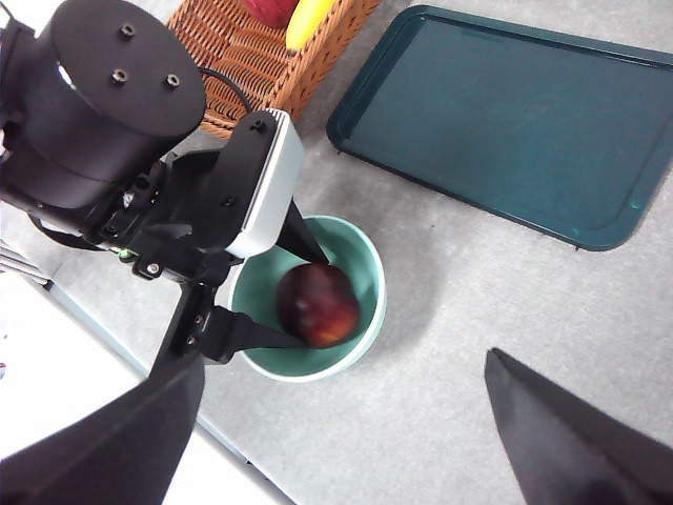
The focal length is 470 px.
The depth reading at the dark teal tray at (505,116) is 38.4cm.
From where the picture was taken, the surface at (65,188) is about 19.0cm away.
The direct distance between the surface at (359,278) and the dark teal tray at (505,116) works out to 17.8cm.
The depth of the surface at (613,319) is 30.7cm.
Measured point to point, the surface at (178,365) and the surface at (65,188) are 11.8cm apart.
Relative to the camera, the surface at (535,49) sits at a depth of 39.6cm.
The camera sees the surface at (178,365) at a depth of 11.2cm.
